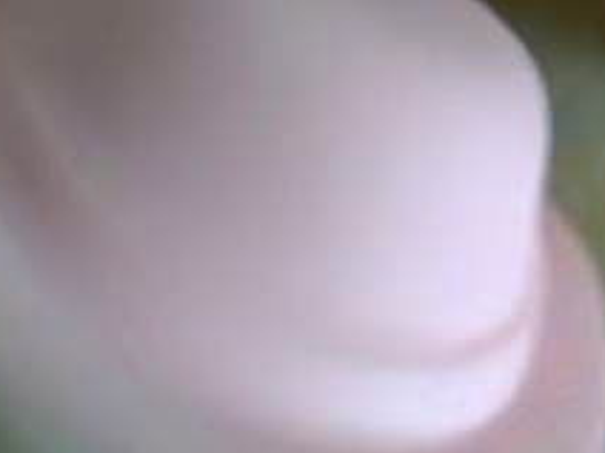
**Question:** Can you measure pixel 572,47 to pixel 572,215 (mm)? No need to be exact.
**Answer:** Somewhere around 38 mm.

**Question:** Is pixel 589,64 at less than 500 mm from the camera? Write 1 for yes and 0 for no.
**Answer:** 1

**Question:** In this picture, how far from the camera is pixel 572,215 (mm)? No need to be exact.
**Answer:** Pixel 572,215 sits about 222 mm away.

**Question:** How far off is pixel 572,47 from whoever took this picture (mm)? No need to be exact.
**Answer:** About 209 mm from the camera.

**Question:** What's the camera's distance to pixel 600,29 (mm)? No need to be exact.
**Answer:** The depth is 208 mm.

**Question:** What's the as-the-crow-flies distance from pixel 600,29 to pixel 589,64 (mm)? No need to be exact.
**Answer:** That's roughly 7 mm.

